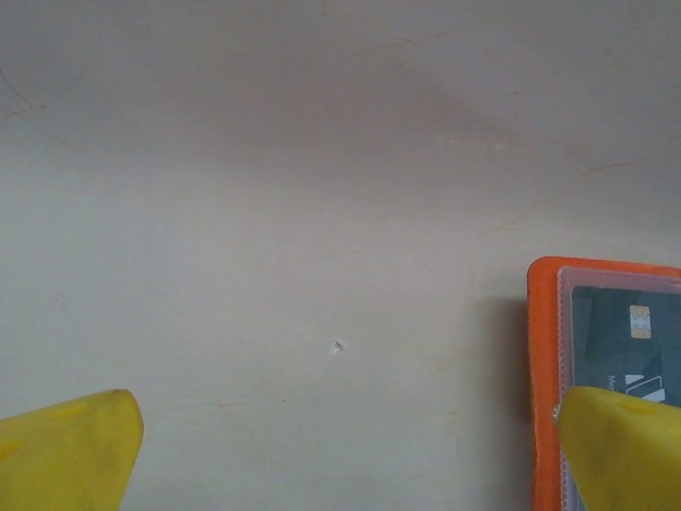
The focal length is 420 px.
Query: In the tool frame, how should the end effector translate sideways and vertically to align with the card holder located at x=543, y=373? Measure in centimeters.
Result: right 6.8 centimeters; down 2.8 centimeters
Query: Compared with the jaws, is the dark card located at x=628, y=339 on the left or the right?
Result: right
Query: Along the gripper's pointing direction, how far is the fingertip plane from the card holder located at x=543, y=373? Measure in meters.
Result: ~0.044 meters
